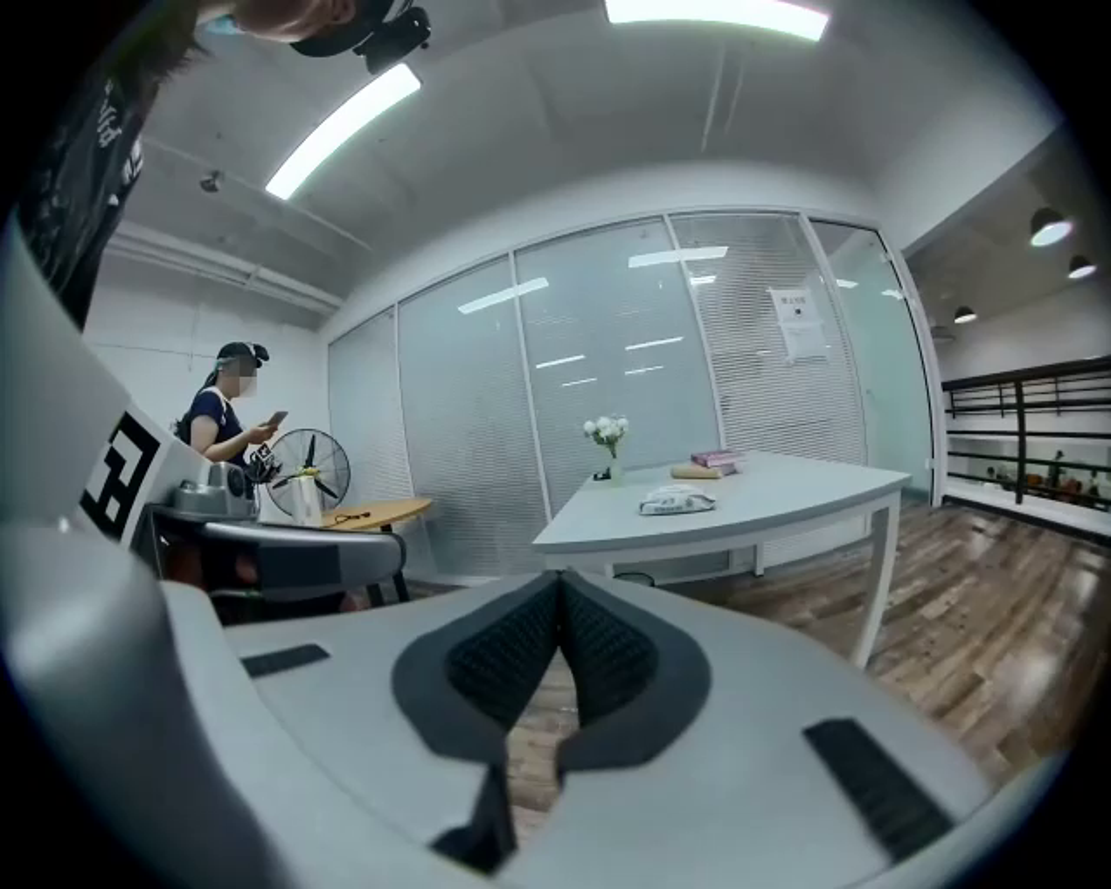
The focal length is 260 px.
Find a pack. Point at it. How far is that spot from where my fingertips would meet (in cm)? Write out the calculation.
Where the fingertips would meet: pixel (543, 567), depth: about 10.7 cm
Pack: pixel (676, 502), depth: about 61.2 cm
Ahead = object depth - fingertip depth = 61.2 - 10.7 = 50.5 cm
Right of the fingertips: about 29.5 cm
Down from the fingertips: about 9.1 cm
Straight-line distance = sqrt(ahead^2 + right^2 + down^2) = sqrt(50.5^2 + 29.5^2 + 9.1^2) = 59.2 cm
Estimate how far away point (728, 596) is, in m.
1.221
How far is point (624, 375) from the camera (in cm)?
152.3
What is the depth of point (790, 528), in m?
0.458
